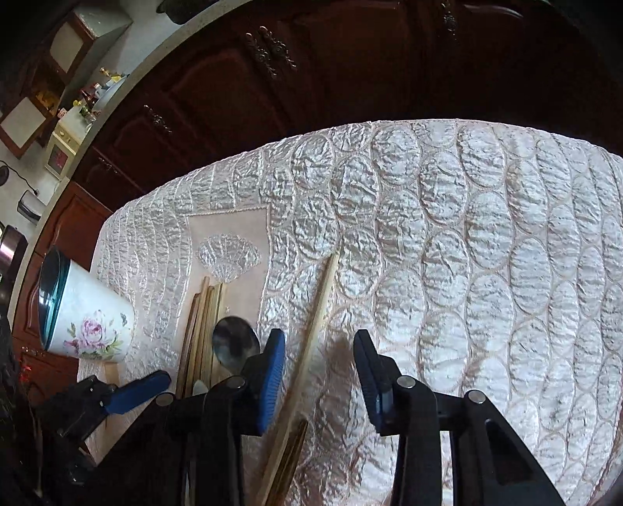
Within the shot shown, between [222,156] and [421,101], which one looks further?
[222,156]

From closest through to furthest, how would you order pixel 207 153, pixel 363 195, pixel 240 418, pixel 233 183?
pixel 240 418, pixel 363 195, pixel 233 183, pixel 207 153

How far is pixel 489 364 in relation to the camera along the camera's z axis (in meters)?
0.102

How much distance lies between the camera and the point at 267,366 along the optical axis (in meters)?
0.093

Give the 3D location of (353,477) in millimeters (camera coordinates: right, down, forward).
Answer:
(23, 116, 102)

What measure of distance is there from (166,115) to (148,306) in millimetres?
664

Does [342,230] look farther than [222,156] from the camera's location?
No

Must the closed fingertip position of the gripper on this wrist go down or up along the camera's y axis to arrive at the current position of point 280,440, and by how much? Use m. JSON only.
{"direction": "down", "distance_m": 0.067}

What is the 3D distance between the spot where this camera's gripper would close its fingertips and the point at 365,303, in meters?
0.039

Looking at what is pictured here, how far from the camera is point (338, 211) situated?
15.0 centimetres

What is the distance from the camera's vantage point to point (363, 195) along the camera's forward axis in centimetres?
14.1

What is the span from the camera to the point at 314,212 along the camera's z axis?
0.156m

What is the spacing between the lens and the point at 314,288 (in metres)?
0.158

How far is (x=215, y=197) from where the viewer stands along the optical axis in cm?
19.0

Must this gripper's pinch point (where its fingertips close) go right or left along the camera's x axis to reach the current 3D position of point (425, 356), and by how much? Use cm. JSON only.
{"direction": "right", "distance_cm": 6.2}

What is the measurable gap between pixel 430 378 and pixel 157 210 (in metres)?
0.302

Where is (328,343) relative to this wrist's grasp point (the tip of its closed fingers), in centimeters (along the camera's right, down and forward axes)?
(0.8, 0.5, 1.5)

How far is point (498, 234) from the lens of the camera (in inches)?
4.29

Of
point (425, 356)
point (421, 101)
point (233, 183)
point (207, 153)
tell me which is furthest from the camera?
point (207, 153)

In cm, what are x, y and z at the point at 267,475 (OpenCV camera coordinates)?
(-3.1, 13.1, 11.6)

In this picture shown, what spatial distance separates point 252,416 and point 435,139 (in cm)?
17.1

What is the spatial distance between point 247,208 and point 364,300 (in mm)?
113

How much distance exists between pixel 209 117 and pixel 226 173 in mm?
589

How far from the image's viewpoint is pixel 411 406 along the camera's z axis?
0.209 feet

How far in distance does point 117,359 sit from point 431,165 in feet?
1.259

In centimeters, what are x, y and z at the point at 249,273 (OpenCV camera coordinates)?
(-5.1, -0.3, 18.3)

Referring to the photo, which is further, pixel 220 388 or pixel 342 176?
pixel 342 176
